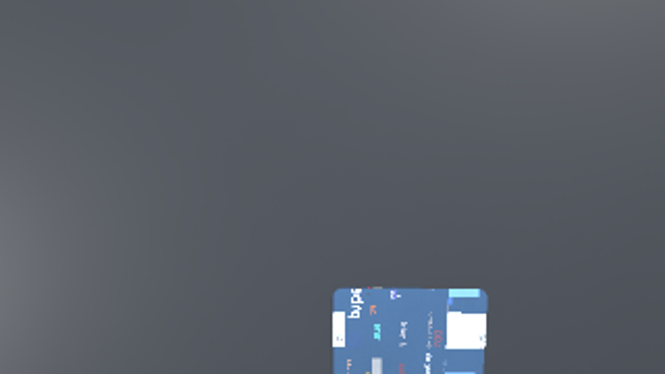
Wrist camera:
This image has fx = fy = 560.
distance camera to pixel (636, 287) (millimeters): 190
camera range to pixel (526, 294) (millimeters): 191
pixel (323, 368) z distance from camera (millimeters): 196
